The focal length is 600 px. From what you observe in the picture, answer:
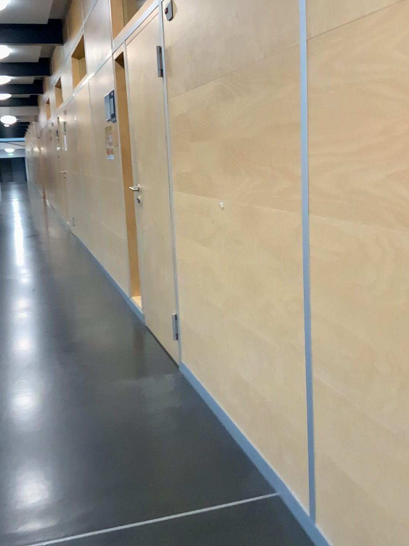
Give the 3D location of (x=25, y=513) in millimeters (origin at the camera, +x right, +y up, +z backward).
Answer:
(-651, -876, -2190)

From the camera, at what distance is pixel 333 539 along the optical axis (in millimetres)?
1879

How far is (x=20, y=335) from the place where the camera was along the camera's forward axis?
425 cm

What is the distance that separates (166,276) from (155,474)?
1.52 meters

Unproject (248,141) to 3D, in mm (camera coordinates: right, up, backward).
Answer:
(161, 481, -2181)

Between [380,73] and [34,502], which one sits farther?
[34,502]

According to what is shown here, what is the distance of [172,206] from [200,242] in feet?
1.83

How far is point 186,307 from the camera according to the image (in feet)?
10.7

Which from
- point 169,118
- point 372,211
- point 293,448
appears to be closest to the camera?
point 372,211

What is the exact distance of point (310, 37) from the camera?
1658 millimetres

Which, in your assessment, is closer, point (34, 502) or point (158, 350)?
point (34, 502)

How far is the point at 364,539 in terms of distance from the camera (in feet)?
5.53

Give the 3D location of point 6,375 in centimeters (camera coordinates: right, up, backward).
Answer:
(-117, -61, -353)

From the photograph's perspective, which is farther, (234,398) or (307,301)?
(234,398)

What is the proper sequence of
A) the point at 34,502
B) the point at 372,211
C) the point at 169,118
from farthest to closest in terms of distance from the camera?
1. the point at 169,118
2. the point at 34,502
3. the point at 372,211

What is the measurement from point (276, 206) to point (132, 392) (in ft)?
5.42

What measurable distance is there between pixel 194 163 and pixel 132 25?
144 centimetres

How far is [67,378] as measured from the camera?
11.4 ft

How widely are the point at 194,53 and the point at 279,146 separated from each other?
38.1 inches

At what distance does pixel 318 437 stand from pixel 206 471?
2.27 feet

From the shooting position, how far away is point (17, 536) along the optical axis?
2.07m

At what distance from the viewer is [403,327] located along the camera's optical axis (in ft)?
4.57

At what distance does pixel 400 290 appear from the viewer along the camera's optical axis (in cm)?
139
